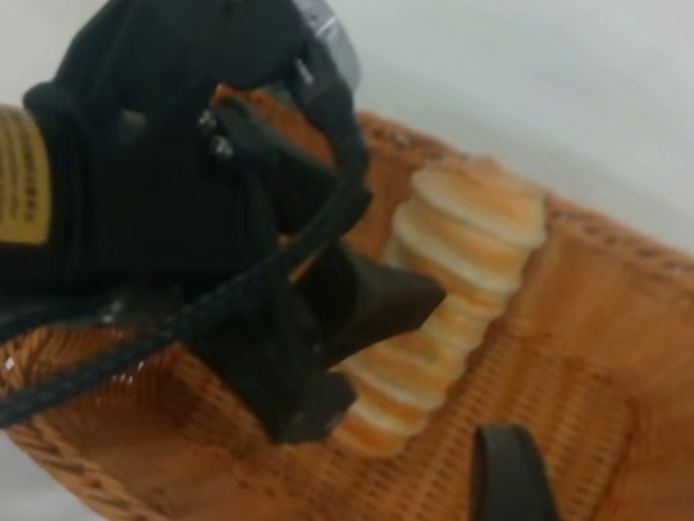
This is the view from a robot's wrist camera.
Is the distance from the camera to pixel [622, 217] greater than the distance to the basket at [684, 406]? yes
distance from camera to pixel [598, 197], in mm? 456 millimetres
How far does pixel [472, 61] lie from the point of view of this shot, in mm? 490 millimetres
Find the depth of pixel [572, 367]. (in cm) 42.0 centimetres
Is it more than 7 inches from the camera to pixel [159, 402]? yes
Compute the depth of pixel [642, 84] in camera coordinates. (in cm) 47.3 centimetres
